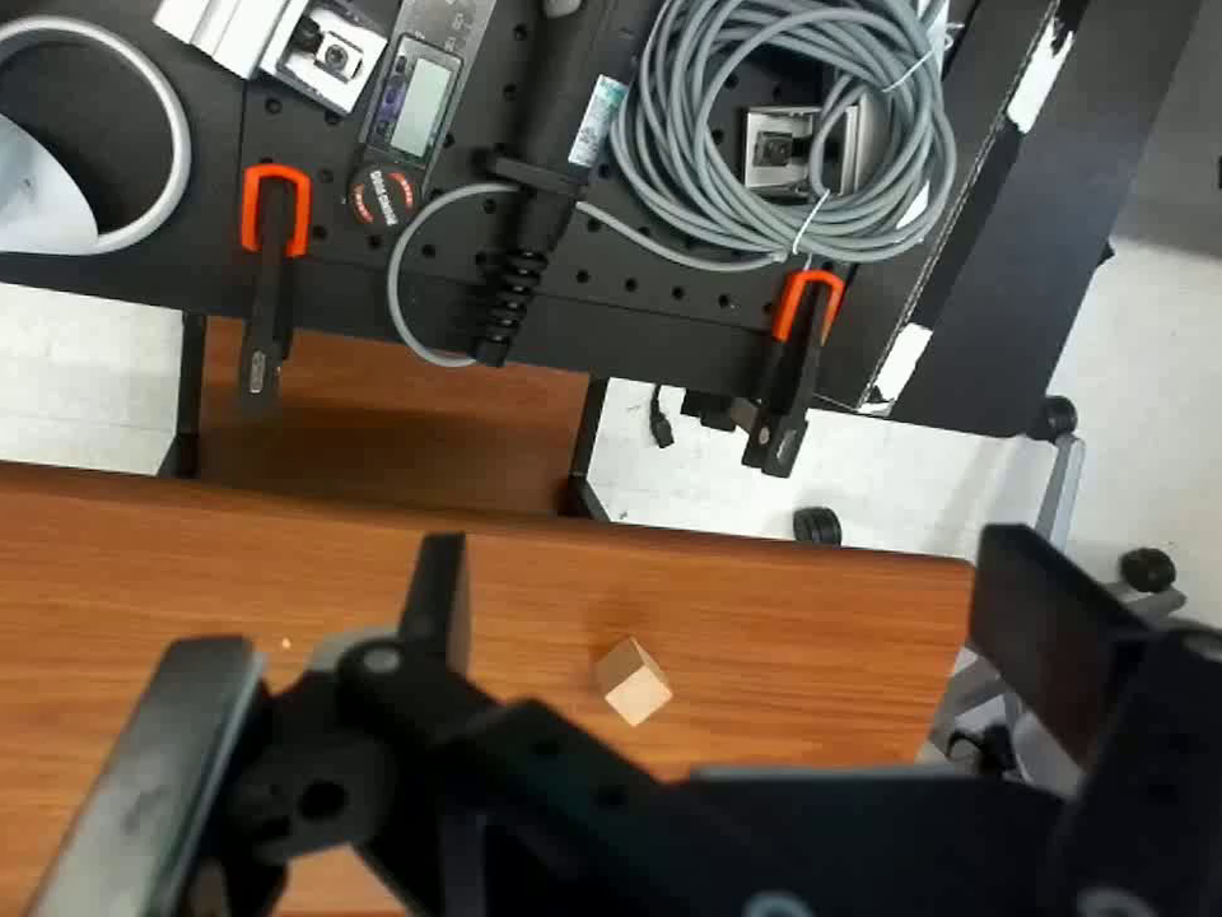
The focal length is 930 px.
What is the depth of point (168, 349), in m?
1.16
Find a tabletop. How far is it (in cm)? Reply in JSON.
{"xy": [9, 638], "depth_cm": 46.5}
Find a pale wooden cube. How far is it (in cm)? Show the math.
Position in the image: (635, 683)
Edge pixels: (606, 653), (655, 713)
Size in the image = √((655 - 606)² + (713 - 653)²) = 77 px
True size ≈ 4.2 cm
Distance = focal length × true size / size in the image = 930 × 4.2 / 77 = 50.7 cm
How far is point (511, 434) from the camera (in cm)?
98.3
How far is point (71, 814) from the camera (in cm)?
50.8
